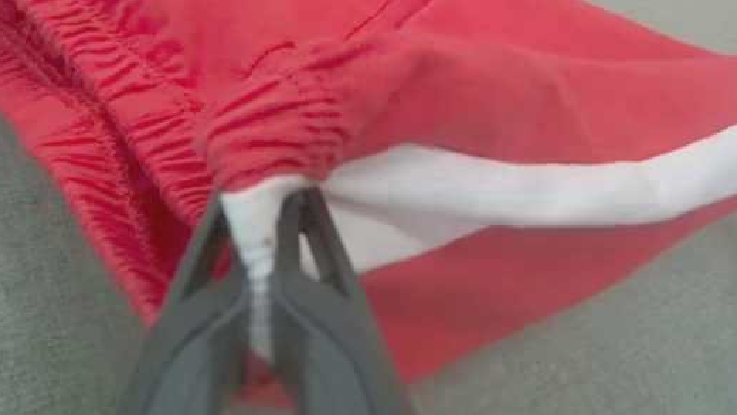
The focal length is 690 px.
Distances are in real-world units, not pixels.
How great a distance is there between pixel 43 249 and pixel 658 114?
0.529 ft

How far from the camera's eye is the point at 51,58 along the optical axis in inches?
6.22

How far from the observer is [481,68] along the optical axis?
12.9cm

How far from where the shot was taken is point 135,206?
0.14 m

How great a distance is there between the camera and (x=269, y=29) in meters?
0.17

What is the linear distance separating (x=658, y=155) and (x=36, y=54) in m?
0.16

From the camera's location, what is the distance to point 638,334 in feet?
0.83

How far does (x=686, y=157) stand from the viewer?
0.608 ft

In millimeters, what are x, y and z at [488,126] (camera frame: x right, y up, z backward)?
(22, 16, -135)

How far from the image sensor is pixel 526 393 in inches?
8.43

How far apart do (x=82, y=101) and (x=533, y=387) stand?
15.3 cm

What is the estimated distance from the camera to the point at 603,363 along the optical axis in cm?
23.8

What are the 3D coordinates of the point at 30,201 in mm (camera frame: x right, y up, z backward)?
(-84, 1, -160)

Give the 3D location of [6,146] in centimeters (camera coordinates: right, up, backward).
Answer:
(-9.3, 1.6, -16.4)

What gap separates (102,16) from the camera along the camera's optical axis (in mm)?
159
